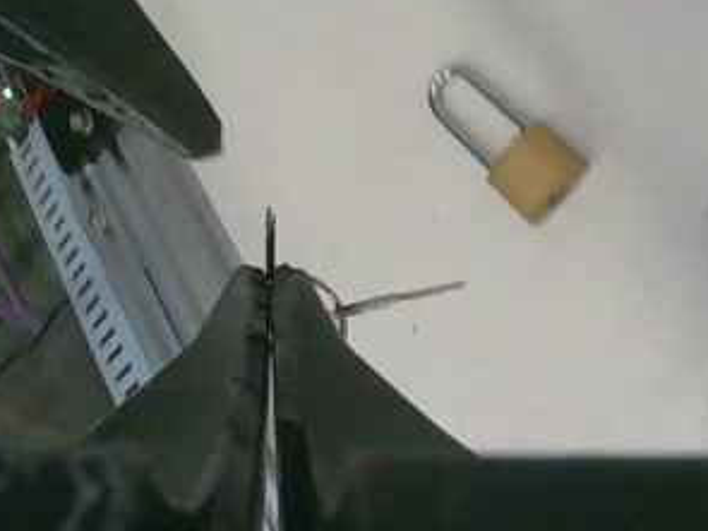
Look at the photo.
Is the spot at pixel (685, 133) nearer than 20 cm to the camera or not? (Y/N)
N
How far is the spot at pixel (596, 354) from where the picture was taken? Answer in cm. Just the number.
35.6
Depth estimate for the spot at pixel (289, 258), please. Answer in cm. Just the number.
43.8
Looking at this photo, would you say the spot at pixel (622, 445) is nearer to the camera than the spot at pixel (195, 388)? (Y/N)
N
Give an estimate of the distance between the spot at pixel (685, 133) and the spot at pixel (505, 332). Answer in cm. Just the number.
10.2
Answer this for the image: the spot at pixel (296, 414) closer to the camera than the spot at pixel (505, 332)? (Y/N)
Y
